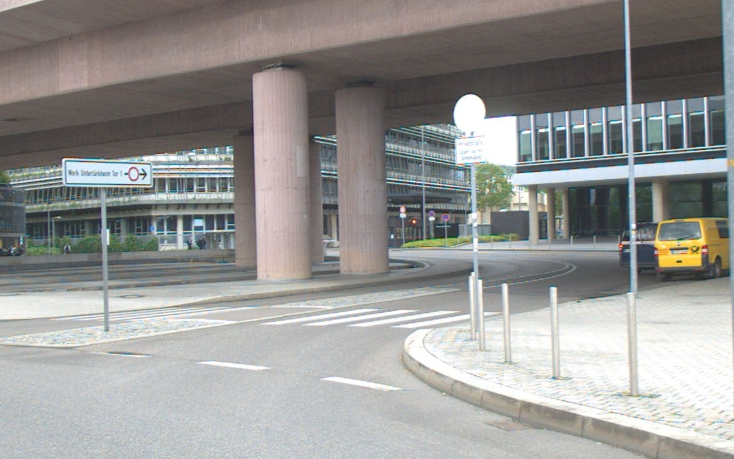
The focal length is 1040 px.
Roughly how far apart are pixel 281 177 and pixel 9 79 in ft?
57.0

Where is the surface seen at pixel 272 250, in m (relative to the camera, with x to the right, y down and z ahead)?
(-3.44, 0.72, 37.78)

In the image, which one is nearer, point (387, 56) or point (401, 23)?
point (401, 23)

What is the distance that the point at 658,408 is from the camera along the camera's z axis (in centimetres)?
881

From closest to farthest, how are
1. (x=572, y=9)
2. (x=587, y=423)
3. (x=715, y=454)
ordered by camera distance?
1. (x=715, y=454)
2. (x=587, y=423)
3. (x=572, y=9)

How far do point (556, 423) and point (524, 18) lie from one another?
24.1m

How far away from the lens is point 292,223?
37756mm

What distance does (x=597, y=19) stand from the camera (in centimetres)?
3198

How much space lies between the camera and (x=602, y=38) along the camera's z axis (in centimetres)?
3471

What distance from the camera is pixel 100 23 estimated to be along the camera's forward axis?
42.2 meters

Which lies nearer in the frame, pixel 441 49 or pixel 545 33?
pixel 545 33

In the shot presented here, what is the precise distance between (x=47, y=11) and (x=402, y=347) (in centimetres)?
2969

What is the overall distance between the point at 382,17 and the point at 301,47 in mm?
3631

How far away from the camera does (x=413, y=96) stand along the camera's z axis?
5226cm

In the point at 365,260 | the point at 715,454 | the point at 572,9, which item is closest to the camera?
the point at 715,454

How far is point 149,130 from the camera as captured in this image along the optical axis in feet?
213

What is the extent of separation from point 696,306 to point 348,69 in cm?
2091

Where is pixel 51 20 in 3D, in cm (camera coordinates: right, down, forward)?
(-1273, -803, 4189)

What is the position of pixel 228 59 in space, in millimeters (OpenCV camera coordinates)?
(-5197, -6075, 39005)

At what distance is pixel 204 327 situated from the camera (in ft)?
69.5

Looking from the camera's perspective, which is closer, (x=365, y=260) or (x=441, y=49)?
(x=441, y=49)

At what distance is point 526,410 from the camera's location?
31.0 ft

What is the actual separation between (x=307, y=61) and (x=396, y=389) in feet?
89.9
